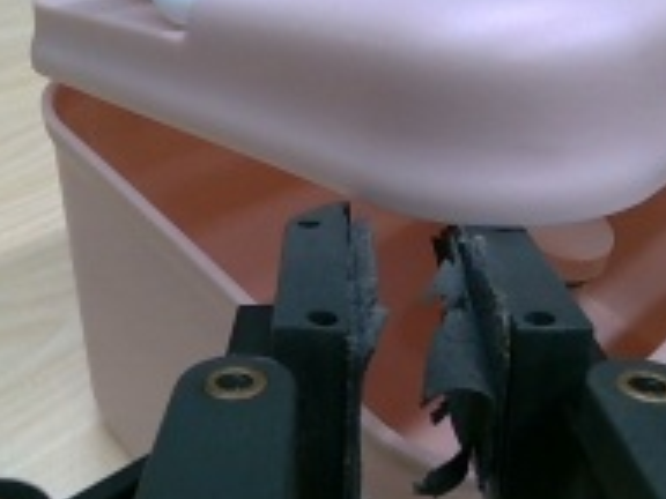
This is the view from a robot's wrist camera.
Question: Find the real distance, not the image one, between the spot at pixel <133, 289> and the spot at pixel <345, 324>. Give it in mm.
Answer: 122 mm

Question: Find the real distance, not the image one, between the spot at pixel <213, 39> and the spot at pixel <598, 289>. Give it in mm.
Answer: 245 mm

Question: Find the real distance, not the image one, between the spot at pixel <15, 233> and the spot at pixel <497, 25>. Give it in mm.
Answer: 291 mm

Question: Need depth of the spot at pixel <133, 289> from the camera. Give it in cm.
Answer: 18.8 cm

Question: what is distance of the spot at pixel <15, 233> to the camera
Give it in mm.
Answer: 336 mm

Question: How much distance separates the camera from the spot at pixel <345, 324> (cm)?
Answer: 7.8 cm

